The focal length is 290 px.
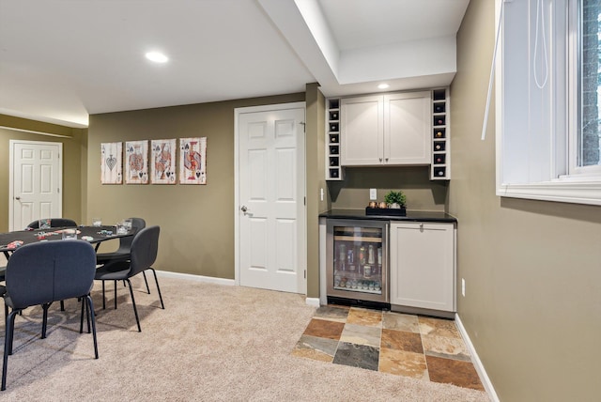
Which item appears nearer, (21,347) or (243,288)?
(21,347)

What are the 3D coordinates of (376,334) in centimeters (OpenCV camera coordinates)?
(61, 108, 237)

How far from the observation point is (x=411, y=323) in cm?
257

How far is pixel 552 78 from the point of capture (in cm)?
113

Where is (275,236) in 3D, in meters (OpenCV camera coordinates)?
(-0.29, 0.42, 3.45)

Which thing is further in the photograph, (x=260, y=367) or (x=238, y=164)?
(x=238, y=164)

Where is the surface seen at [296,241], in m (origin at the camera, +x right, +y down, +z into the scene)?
(-0.05, 0.47, 3.35)

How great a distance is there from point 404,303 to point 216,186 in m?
2.54

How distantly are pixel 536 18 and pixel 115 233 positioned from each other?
10.9 ft

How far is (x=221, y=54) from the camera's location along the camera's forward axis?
2.46 metres

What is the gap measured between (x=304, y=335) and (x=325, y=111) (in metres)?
2.24

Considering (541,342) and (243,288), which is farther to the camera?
(243,288)

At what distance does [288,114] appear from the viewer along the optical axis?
3.35 meters

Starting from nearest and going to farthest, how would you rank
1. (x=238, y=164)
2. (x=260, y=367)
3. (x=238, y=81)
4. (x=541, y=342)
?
(x=541, y=342)
(x=260, y=367)
(x=238, y=81)
(x=238, y=164)

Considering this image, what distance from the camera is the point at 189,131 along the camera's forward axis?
382 centimetres

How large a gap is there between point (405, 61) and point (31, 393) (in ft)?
11.6

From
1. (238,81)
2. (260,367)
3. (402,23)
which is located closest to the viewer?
(260,367)

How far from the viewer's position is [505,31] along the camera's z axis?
1.36 m

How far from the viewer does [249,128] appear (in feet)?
11.6

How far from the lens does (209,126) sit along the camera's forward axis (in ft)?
12.2

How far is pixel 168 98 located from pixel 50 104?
1808mm

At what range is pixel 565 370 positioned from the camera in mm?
929

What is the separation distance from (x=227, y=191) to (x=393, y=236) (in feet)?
6.76
